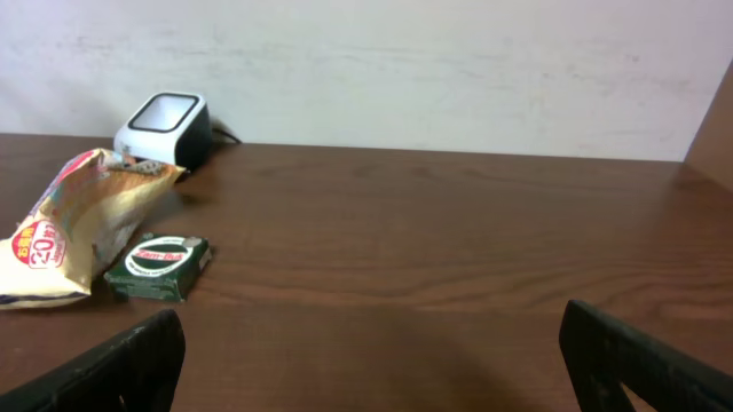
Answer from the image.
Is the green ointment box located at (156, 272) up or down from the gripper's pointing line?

down

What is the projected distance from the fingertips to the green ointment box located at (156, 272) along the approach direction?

18.8 cm

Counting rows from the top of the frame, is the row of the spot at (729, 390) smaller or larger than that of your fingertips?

larger

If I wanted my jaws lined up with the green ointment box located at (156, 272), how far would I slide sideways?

17.7 cm to the left

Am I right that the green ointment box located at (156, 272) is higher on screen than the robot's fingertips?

yes

